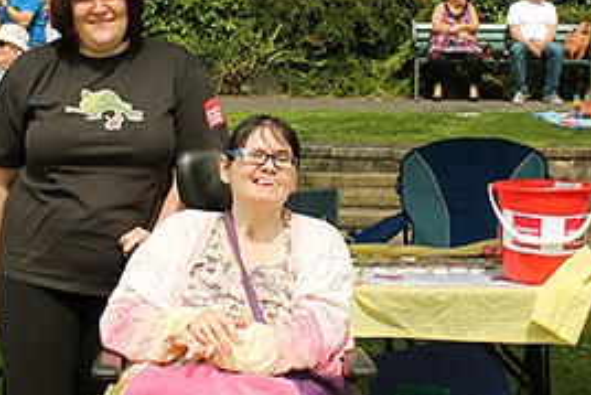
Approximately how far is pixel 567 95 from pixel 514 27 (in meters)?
1.27

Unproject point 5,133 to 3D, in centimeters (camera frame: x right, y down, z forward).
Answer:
(-77, -17, 406)

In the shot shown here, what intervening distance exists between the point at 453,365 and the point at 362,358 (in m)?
1.38

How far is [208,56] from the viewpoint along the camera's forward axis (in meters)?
16.3

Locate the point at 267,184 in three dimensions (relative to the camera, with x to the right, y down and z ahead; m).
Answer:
(-0.07, -0.03, 3.88)

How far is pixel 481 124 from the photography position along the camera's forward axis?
1237 cm

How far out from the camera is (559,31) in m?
15.8

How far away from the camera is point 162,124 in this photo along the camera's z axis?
13.2 ft

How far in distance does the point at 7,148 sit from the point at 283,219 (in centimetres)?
76

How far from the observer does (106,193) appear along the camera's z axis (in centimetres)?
399

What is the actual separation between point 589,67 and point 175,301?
40.0ft

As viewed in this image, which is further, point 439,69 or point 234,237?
point 439,69

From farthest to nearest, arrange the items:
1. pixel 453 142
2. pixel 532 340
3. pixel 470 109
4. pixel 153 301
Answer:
pixel 470 109, pixel 453 142, pixel 532 340, pixel 153 301

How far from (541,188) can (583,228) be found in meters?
0.19

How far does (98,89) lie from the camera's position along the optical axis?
4019 millimetres

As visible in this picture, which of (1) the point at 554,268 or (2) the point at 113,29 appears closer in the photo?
(2) the point at 113,29

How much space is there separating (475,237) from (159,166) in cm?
249

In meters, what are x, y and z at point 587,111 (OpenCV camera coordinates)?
(2.41, -0.72, 12.89)

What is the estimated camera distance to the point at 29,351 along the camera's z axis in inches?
157

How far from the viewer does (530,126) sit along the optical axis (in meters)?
12.2

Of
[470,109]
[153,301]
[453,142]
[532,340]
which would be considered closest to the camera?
[153,301]

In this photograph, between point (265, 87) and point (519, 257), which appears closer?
point (519, 257)

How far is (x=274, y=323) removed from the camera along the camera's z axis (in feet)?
12.7
